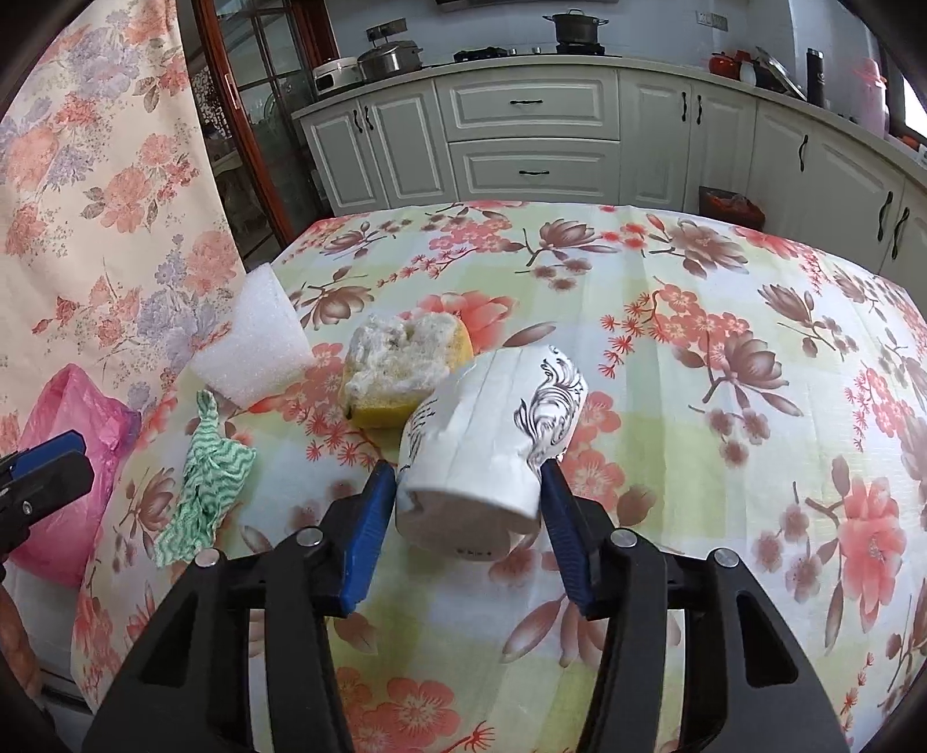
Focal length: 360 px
Output the position of the white paper cup relative to the camera: x, y, z in millimetres, axes x right, y down, z forward.

(7, 19, 106)

Locate the yellow sponge in 3D relative to the camera. Output x, y, z in millimetres, where the axes are x right, y down, z forward.

(-29, -3, 159)

